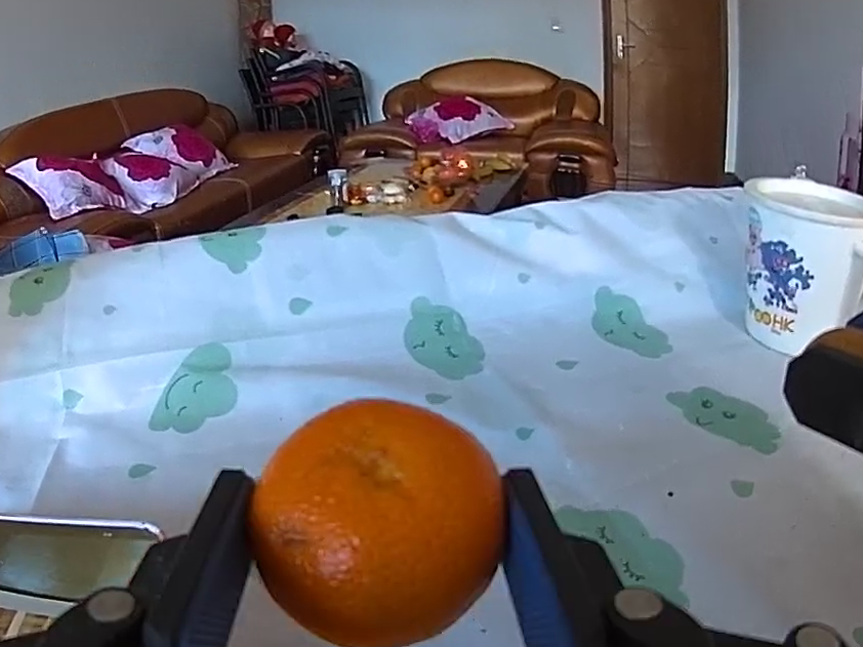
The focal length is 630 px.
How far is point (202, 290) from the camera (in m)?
0.370
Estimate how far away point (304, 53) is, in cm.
388.5
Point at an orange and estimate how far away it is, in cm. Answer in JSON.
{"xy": [378, 515], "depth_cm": 9.5}
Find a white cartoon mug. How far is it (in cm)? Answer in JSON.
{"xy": [816, 238], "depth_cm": 28.9}
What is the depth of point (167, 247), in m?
0.385
